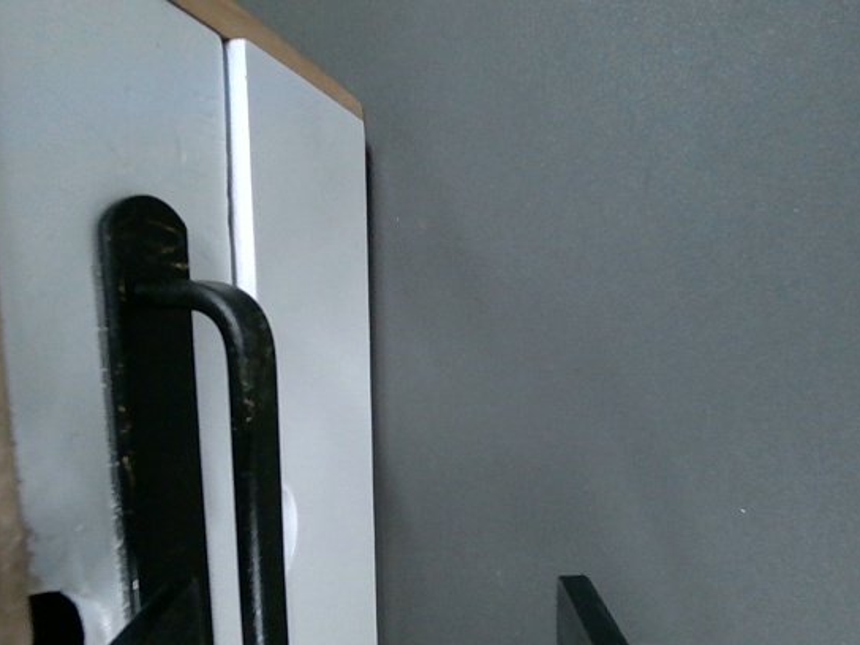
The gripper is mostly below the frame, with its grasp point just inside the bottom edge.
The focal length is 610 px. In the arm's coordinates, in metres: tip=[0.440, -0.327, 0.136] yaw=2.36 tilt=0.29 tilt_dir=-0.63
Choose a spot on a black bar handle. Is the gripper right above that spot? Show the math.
Black bar handle: at (248, 476)
Going straight down, the gripper lands at: (482, 473)
Offset right in the picture ≈ -0.028 m
Offset up in the picture ≈ 0.041 m
Picture right, in the arm's axes = (cos(yaw), sin(yaw)) = (cos(2.36), sin(2.36)) = (-0.710, 0.704)
Picture up, in the arm's axes = (-sin(yaw), cos(yaw)) = (-0.704, -0.710)
Move = offset right × picture right + offset up × picture up = -0.028 × (-0.710, 0.704) + 0.041 × (-0.704, -0.710) = (-0.009, -0.049) m
New position = tip + move = (0.440, -0.327) + (-0.009, -0.049) = (0.431, -0.376) m
Length of the move = √((-0.009)² + (-0.049)²) = 0.050 m
Lined up (within 0.02 m)? 0.050 ≥ 0.02, so no
